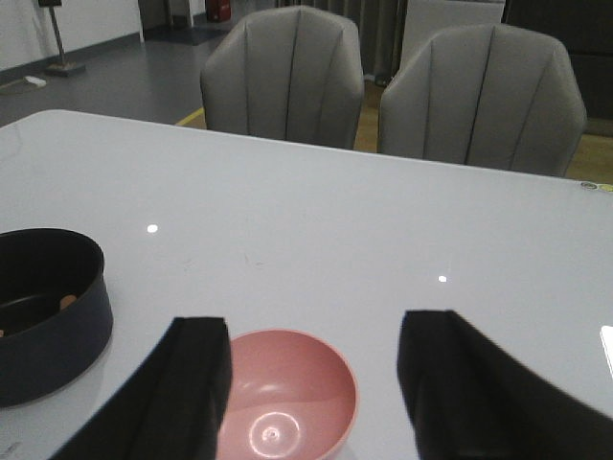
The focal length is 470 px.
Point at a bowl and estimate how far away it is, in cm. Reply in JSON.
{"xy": [56, 316], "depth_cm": 39.2}
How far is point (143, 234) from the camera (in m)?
0.653
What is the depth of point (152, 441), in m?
0.067
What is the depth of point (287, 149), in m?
0.904
